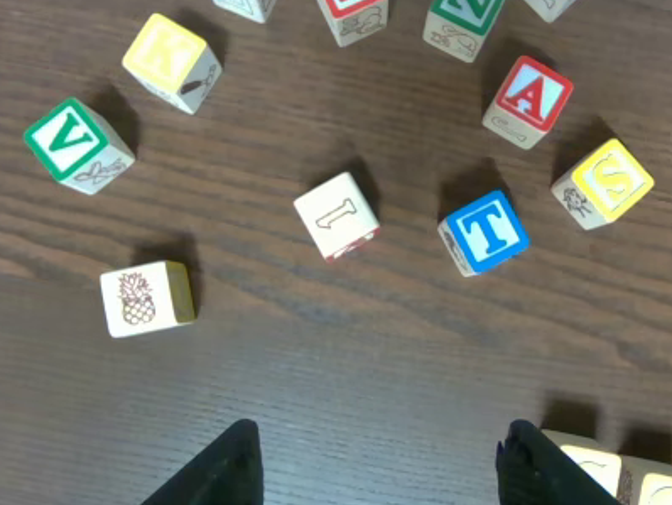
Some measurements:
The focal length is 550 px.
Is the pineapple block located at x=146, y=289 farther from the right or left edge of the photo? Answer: Right.
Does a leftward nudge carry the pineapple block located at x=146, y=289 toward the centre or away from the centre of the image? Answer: Away from the centre.
